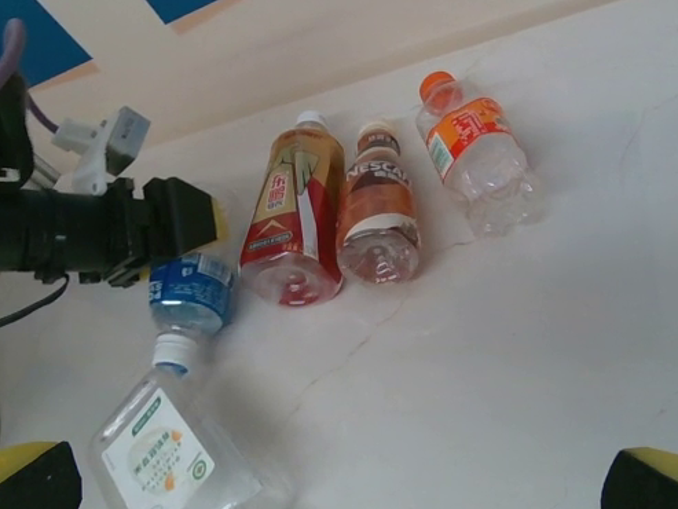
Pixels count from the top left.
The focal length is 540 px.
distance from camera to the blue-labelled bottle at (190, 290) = 40.6 centimetres
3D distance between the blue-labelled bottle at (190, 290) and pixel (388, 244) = 15.8 centimetres
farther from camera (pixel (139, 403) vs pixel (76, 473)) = pixel (139, 403)
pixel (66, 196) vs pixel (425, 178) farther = pixel (425, 178)
